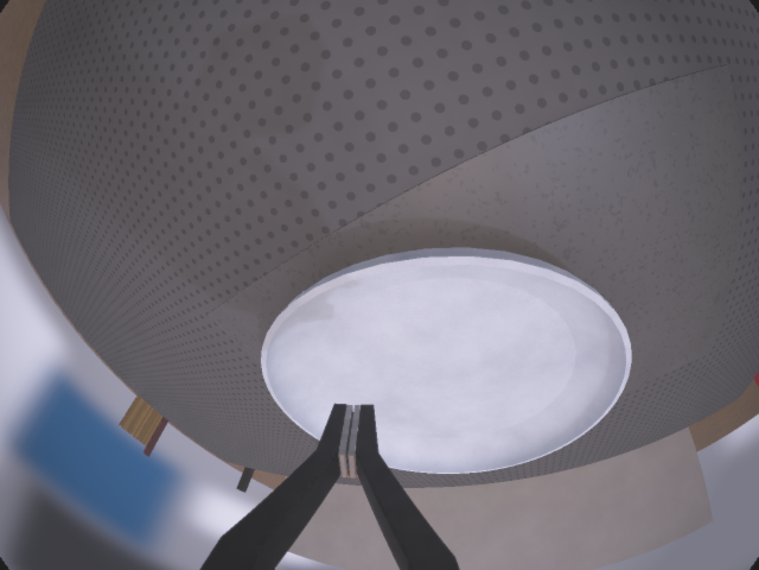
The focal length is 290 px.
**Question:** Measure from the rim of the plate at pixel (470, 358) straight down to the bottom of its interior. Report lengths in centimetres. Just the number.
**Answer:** 2.6

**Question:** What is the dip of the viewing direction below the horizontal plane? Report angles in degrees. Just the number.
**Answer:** 52

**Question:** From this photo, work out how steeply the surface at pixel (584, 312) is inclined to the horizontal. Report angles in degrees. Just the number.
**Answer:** 35

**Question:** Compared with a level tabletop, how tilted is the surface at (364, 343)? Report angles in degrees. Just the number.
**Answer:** 0

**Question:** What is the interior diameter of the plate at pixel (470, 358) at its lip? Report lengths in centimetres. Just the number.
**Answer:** 21.9

